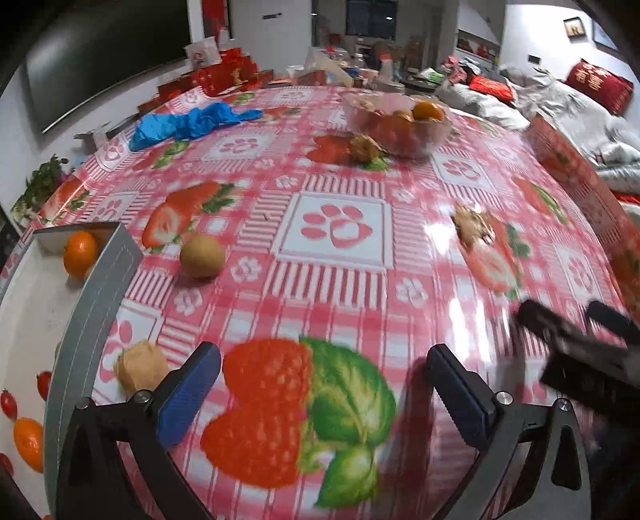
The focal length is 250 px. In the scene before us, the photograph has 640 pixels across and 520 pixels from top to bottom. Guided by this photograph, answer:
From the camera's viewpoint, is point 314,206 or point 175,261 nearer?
point 175,261

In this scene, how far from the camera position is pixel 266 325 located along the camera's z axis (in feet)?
0.406

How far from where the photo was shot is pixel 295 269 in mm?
145

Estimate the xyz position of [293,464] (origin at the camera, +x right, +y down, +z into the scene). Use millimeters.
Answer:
(-12, 82, 83)

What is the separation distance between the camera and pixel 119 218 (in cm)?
18.3

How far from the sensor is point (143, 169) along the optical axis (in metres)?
0.239

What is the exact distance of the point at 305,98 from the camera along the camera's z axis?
375mm

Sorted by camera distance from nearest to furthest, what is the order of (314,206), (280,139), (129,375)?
(129,375)
(314,206)
(280,139)

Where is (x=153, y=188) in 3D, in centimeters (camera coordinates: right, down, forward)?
(-18.1, -9.2, 20.8)

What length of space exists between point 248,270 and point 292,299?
34 mm

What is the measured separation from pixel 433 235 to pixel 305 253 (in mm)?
91

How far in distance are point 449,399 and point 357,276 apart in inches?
3.31

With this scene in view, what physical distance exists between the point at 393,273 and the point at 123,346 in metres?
0.173

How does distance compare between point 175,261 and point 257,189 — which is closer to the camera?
point 175,261

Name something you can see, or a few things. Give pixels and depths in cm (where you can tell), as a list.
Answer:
- small orange fruit (29, 443)
- grey-walled tray (100, 296)
- blue glove (192, 122): 28.5 cm
- papery husked fruit (142, 367): 8.4 cm
- loose husk (474, 226): 16.1 cm
- round brown fruit (201, 256): 12.5 cm

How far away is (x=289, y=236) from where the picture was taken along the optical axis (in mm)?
160

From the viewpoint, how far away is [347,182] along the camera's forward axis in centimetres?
19.9

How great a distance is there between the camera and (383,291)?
0.136 metres
